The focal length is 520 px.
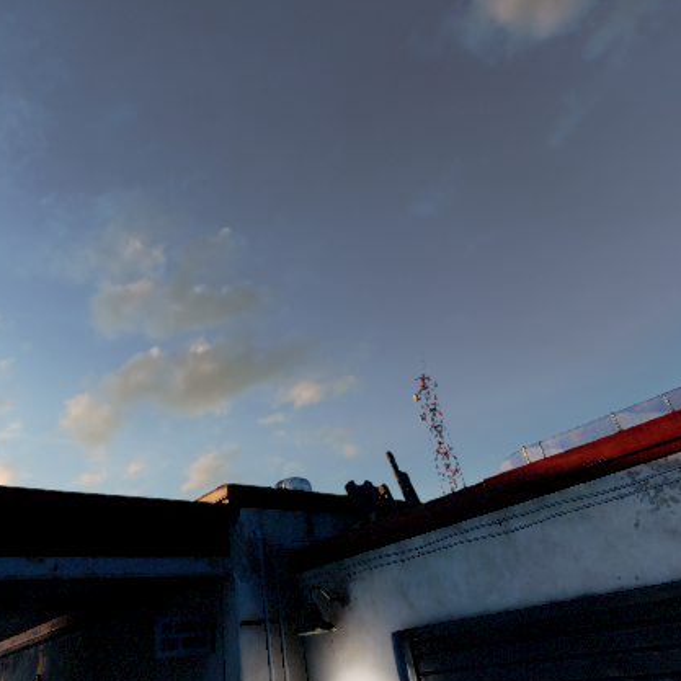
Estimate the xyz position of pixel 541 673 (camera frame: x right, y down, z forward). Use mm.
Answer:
(1612, 2746, 4393)

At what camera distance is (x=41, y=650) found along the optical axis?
949 centimetres

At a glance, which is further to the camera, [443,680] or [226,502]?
[226,502]

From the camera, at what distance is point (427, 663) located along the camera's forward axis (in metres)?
5.10

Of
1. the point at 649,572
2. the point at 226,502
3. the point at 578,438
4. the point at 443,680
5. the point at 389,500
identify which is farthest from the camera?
the point at 389,500

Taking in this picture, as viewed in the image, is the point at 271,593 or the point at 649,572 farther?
the point at 271,593

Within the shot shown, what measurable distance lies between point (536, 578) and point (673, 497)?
4.09 feet

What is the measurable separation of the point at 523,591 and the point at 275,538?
3.13 meters

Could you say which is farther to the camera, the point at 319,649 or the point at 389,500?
the point at 389,500

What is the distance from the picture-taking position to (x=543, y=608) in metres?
4.47

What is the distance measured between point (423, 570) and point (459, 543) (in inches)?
20.4

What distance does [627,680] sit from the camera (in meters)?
3.99

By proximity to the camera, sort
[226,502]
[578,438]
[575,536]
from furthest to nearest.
[226,502] → [578,438] → [575,536]

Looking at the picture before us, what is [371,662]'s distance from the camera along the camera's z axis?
17.5ft

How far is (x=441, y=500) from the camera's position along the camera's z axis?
517 cm

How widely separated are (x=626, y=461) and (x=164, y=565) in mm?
4452

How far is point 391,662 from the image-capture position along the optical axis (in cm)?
519

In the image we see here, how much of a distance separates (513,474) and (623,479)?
84 centimetres

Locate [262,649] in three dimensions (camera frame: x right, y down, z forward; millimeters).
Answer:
(-900, 3449, 5669)

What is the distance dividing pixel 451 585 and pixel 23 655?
1013 cm

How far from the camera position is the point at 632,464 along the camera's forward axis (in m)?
4.14

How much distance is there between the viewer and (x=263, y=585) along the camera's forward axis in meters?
5.93

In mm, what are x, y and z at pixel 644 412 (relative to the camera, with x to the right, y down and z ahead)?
(2916, 725, 5381)
